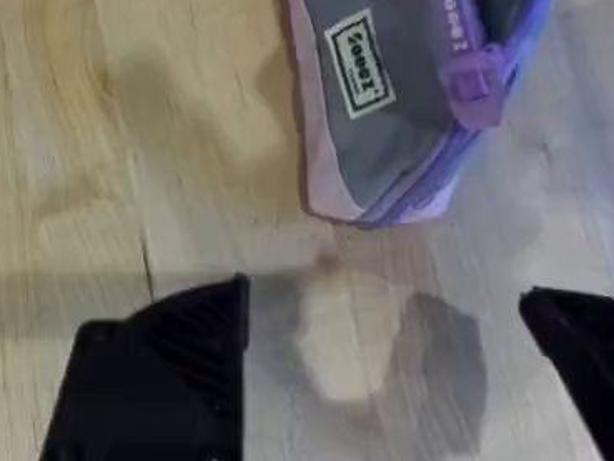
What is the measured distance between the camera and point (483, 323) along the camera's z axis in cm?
30.2

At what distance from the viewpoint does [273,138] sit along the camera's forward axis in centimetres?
29.9

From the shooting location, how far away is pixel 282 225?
291mm

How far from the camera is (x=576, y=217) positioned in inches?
12.76

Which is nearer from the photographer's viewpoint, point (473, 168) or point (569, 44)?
point (473, 168)

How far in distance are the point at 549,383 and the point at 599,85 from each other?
161 millimetres

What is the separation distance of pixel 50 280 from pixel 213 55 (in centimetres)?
13.4

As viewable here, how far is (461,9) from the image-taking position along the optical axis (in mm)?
208

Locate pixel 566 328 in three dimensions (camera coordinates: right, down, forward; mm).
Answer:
(81, 31, 197)

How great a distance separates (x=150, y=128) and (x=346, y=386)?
0.153m

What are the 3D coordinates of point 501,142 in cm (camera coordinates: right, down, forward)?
(9.9, -4.5, 32.4)

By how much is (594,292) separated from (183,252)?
0.206 m

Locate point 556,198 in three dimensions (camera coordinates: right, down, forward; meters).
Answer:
(0.127, -0.016, 0.324)

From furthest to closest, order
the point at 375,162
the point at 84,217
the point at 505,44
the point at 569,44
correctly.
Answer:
the point at 569,44, the point at 84,217, the point at 375,162, the point at 505,44

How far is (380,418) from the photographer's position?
28.2 centimetres

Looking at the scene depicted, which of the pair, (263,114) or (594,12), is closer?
(263,114)

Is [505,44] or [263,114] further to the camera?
[263,114]

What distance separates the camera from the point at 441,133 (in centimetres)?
23.1

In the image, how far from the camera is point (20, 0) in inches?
11.33

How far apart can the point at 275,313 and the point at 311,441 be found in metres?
0.061

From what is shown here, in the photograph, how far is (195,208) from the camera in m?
0.284

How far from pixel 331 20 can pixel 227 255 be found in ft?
0.366

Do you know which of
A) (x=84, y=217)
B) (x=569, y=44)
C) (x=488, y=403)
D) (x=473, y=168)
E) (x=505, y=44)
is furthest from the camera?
(x=569, y=44)
